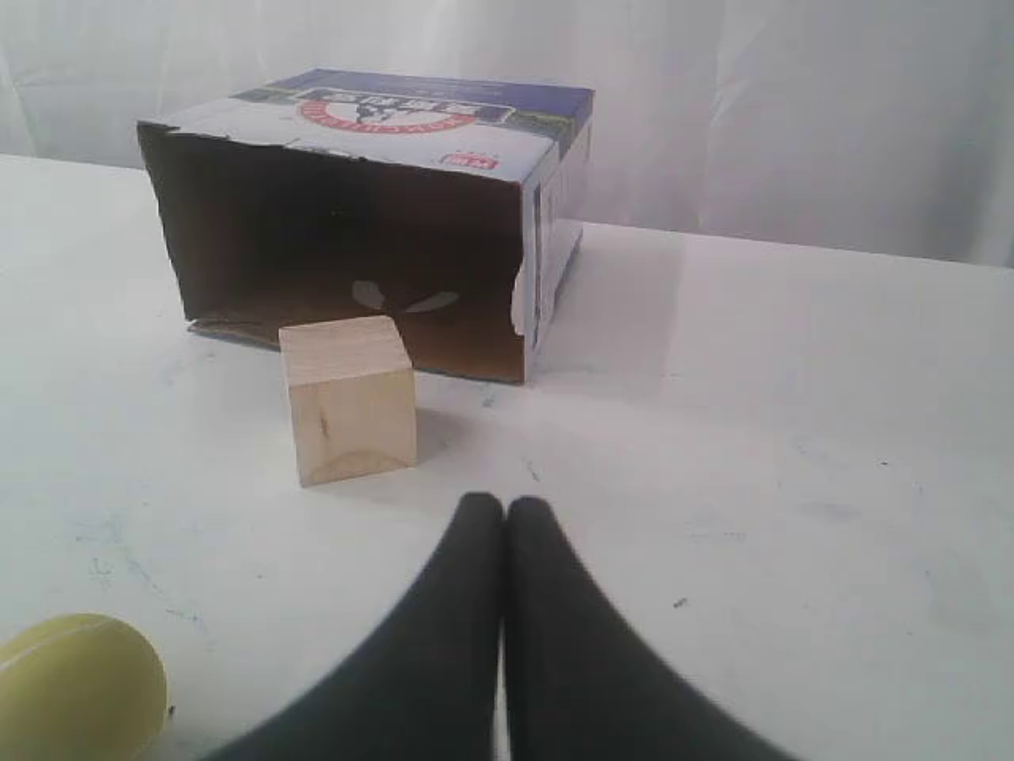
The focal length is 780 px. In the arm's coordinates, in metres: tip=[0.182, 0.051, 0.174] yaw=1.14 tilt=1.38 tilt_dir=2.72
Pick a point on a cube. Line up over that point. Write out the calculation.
Cube: pixel (350, 379)
Going straight down, the gripper lands: below the picture
Gap right in the picture ≈ -0.076 m
Gap up in the picture ≈ 0.225 m
Picture right, in the arm's axes = (cos(yaw), sin(yaw)) = (cos(1.14), sin(1.14)) = (0.418, 0.909)
Picture up, in the arm's axes = (-sin(yaw), cos(yaw)) = (-0.909, 0.418)
Move = gap right · picture right + gap up · picture up = -0.076 · (0.418, 0.909) + 0.225 · (-0.909, 0.418) = (-0.236, 0.025) m
New position = tip + move = (0.182, 0.051) + (-0.236, 0.025) = (-0.054, 0.076) m
Length of the move = √((-0.236)² + 0.025²) = 0.237 m
Lined up already (within 0.02 m)? 0.237 ≥ 0.02, so no
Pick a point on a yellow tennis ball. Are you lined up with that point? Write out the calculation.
Yellow tennis ball: pixel (83, 680)
Going straight down, the gripper lands: below the picture
Gap right in the picture ≈ -0.132 m
Gap up in the picture ≈ 0.067 m
Picture right, in the arm's axes = (cos(yaw), sin(yaw)) = (cos(1.14), sin(1.14)) = (0.418, 0.909)
Picture up, in the arm's axes = (-sin(yaw), cos(yaw)) = (-0.909, 0.418)
Move = gap right · picture right + gap up · picture up = -0.132 · (0.418, 0.909) + 0.067 · (-0.909, 0.418) = (-0.116, -0.092) m
New position = tip + move = (0.182, 0.051) + (-0.116, -0.092) = (0.066, -0.041) m
Length of the move = √((-0.116)² + (-0.092)²) = 0.148 m
Lined up (within 0.02 m)? 0.148 ≥ 0.02, so no
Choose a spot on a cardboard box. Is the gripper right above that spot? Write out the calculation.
Cardboard box: pixel (325, 194)
Going straight down, the gripper lands: below the picture
Gap right in the picture ≈ -0.105 m
Gap up in the picture ≈ 0.351 m
Picture right, in the arm's axes = (cos(yaw), sin(yaw)) = (cos(1.14), sin(1.14)) = (0.418, 0.909)
Picture up, in the arm's axes = (-sin(yaw), cos(yaw)) = (-0.909, 0.418)
Move = gap right · picture right + gap up · picture up = -0.105 · (0.418, 0.909) + 0.351 · (-0.909, 0.418) = (-0.363, 0.051) m
New position = tip + move = (0.182, 0.051) + (-0.363, 0.051) = (-0.181, 0.102) m
Length of the move = √((-0.363)² + 0.051²) = 0.367 m
Lined up (within 0.02 m)? 0.367 ≥ 0.02, so no
